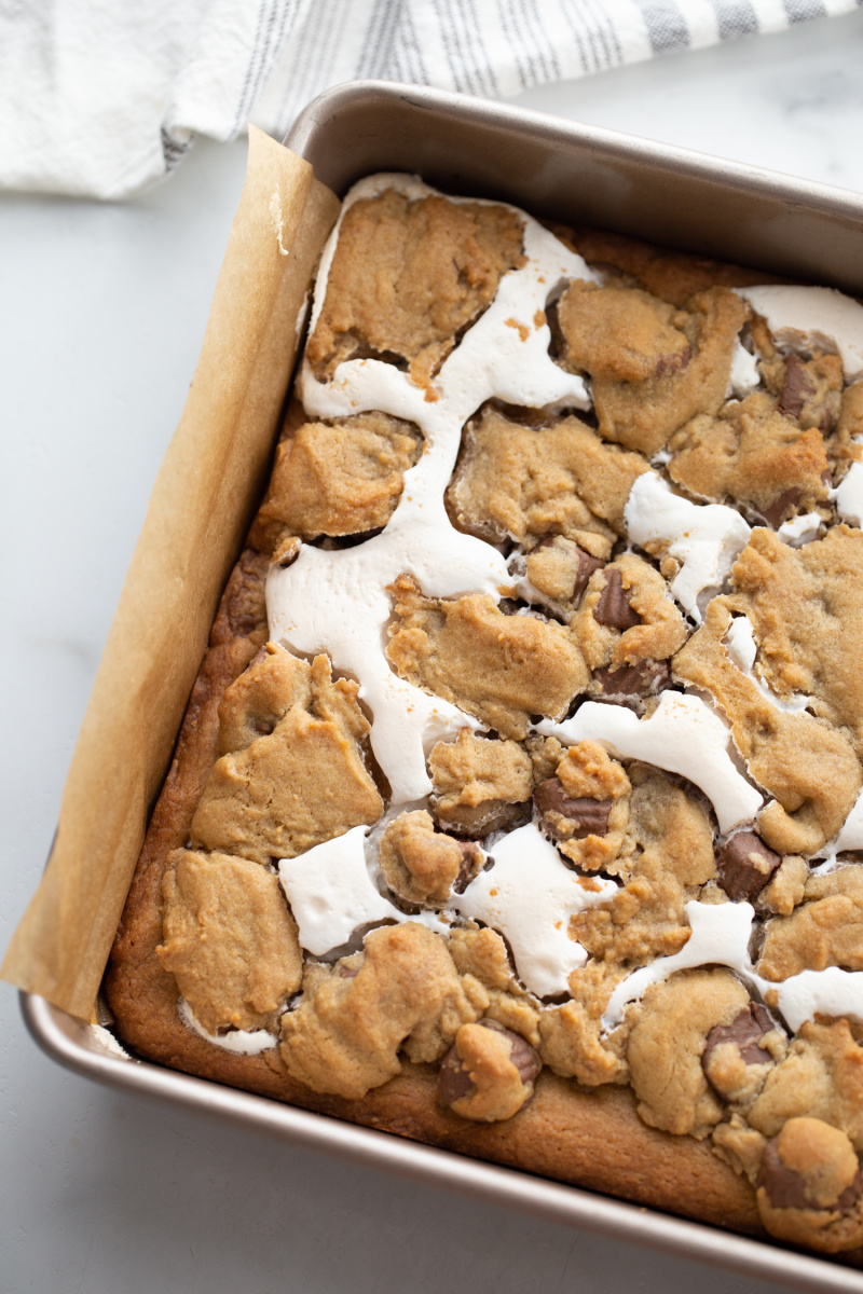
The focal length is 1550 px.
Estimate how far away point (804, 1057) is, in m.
0.377
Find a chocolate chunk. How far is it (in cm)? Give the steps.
Location: (461, 1075)
Endpoints: (437, 1083), (532, 1047)
Size in pixels = √((532 - 437)² + (1083 - 1047)²) = 102 px
True size ≈ 2.5 cm
Depth = focal length · true size / size in pixels = 1550 · 2.5 / 102 = 38.0 cm
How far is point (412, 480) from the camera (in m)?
0.411
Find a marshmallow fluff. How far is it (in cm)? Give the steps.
Location: (670, 748)
Endpoints: (544, 723), (761, 797)
Size in pixels = √((761 - 544)² + (797 - 723)²) = 229 px
True size ≈ 5.8 cm
Depth = focal length · true size / size in pixels = 1550 · 5.8 / 229 = 39.3 cm
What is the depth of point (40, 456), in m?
0.469
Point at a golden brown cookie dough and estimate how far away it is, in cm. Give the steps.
Location: (412, 279)
Endpoints: (309, 357), (507, 207)
Size in pixels = √((507 - 309)² + (357 - 207)²) = 248 px
True size ≈ 6.8 cm
Depth = focal length · true size / size in pixels = 1550 · 6.8 / 248 = 42.5 cm
